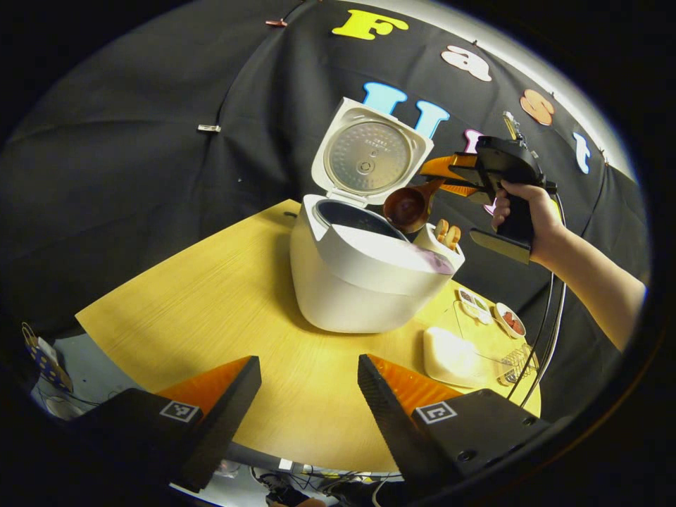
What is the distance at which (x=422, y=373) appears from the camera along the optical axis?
35.6 cm

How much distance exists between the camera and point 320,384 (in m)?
0.268

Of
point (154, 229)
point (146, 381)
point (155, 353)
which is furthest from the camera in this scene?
point (154, 229)

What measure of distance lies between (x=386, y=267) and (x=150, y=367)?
0.333m

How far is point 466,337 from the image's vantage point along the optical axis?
51.9cm

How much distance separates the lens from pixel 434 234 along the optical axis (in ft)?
2.001

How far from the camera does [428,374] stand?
1.158 ft

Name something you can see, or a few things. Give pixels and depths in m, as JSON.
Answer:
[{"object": "yellow wooden bench", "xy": [220, 310], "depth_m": 0.307}]

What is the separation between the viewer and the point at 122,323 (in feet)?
0.622

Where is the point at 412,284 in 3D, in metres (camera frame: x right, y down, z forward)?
(0.105, 0.048, 0.302)

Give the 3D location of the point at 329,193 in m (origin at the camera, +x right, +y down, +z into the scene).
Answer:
(-0.018, -0.160, 0.518)

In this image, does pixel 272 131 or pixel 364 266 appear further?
pixel 272 131

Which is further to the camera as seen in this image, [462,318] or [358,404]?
[462,318]

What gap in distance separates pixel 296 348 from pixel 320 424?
14.0 centimetres

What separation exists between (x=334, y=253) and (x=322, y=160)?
292mm

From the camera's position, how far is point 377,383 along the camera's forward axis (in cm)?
10.6

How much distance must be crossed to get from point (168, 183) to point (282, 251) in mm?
568

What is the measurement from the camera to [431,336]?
0.417 meters
